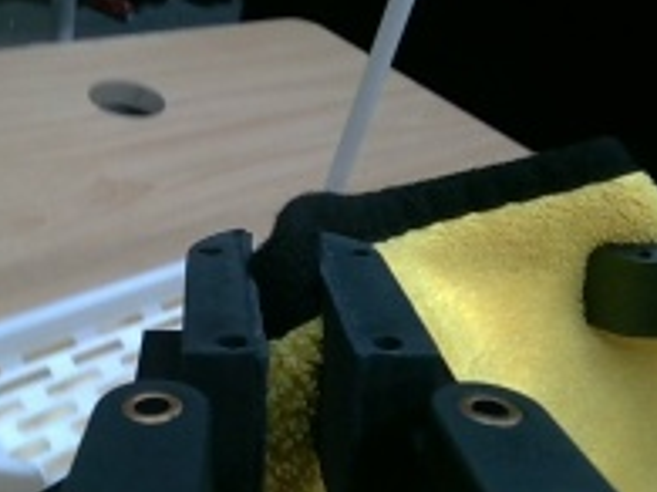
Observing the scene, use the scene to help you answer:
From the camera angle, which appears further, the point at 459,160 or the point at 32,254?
the point at 459,160

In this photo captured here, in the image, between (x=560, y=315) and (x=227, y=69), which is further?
(x=227, y=69)

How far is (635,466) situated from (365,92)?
0.146 meters

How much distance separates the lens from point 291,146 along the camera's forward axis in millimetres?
469

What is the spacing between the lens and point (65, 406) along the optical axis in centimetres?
24.4

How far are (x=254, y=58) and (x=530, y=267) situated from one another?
1.400ft

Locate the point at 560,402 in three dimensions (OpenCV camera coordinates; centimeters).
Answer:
(5.2, 3.6, 17.8)

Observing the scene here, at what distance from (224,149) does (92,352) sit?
7.96 inches

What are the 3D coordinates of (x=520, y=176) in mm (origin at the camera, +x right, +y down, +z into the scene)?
(43, -16, 176)

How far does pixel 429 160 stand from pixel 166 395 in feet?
1.479

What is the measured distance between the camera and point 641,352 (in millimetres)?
198

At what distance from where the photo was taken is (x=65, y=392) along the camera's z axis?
24.8 centimetres

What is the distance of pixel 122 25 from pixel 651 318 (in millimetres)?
2220

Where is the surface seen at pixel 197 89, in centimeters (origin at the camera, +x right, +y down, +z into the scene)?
(-9.1, -10.8, 49.8)

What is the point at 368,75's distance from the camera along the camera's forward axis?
264 mm

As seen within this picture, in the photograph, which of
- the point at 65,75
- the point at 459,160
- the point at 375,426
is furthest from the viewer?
the point at 459,160

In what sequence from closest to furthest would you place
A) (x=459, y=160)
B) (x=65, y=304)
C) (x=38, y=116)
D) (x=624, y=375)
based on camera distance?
(x=624, y=375)
(x=65, y=304)
(x=38, y=116)
(x=459, y=160)

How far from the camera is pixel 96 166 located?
1.270 feet

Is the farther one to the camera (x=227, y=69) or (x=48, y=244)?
(x=227, y=69)

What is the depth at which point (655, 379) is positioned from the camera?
0.655 feet

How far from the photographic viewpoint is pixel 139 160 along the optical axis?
0.406 metres

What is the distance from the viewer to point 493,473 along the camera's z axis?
0.208 feet

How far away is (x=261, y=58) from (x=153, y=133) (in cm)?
16.3
